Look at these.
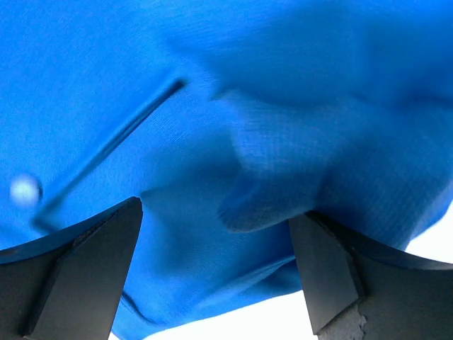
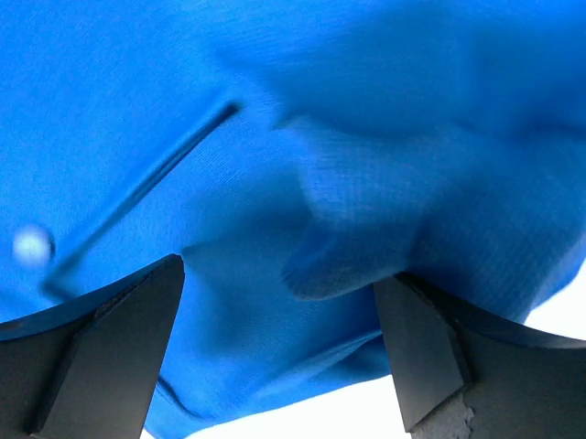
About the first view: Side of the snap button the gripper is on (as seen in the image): right
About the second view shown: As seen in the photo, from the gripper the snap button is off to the left.
